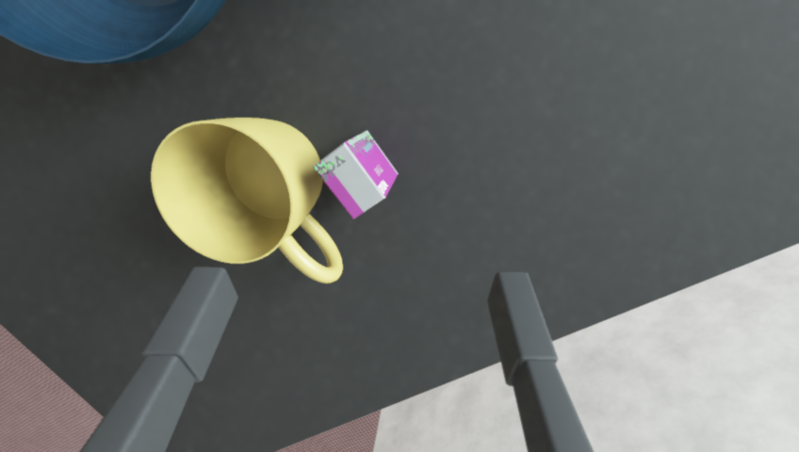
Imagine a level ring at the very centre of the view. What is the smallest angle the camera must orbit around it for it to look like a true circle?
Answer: 22°
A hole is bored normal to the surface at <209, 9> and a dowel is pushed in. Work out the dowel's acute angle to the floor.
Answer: 10°
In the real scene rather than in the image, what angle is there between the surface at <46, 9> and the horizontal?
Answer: 51°
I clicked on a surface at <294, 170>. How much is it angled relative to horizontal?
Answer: 89°
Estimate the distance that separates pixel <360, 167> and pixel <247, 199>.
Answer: 120 millimetres
